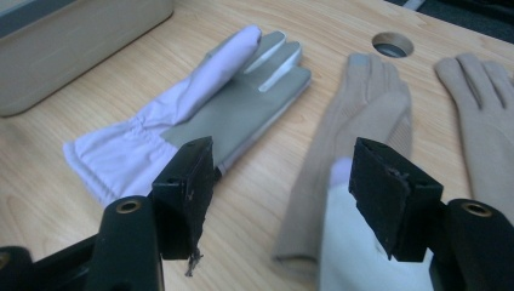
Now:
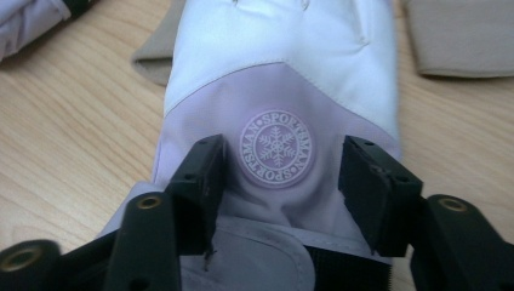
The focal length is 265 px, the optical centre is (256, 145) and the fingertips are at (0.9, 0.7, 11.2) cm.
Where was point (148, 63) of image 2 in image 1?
[286, 261]
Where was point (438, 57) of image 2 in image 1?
out of view
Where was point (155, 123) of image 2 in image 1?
out of view
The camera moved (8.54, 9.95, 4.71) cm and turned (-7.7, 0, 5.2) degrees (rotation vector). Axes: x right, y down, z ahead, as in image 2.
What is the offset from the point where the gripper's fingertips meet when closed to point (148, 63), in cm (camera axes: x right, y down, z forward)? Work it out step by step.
Match in image 1: (286, 261)
Lens distortion: small
Corrected for the turn = (286, 261) rotated by (7.7, 0, -5.2) degrees = (293, 218)
Disparity in y = 218 - 63 = 155 px
Pixels from centre = 218 - 145 = 73 px
Depth = (focal length * move down - pixels from centre * move ahead) / disparity = (265 * 9.95 - 73 * 4.71) / 155 = (2636.75 - 343.83) / 155 = 2292.92 / 155 = 14.8 cm
Right of the camera = (x - centre x) * depth / focal length = (148 - 256) * 14.8 / 265 = -6.0 cm
Down from the camera = (y - centre y) * depth / focal length = (63 - 145) * 14.8 / 265 = -4.6 cm
From the fingertips = (right, down, depth) - fingertips = (-6.0, -4.6, 14.8) - (0.9, 0.7, 11.2) = (-6.9, -5.3, 3.6) cm
Between the fingers? no
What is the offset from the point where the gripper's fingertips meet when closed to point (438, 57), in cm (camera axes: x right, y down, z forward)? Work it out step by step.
Match in image 1: out of view, so can't triangulate
Depth by eye: about 13.8 cm
Right of the camera = (x - centre x) * depth / focal length = (438 - 256) * 13.8 / 265 = 9.5 cm
Down from the camera = (y - centre y) * depth / focal length = (57 - 145) * 13.8 / 265 = -4.6 cm
From the fingertips = (right, down, depth) - fingertips = (9.5, -4.6, 13.8) - (0.9, 0.7, 11.2) = (8.6, -5.3, 2.6) cm
Between the fingers? no
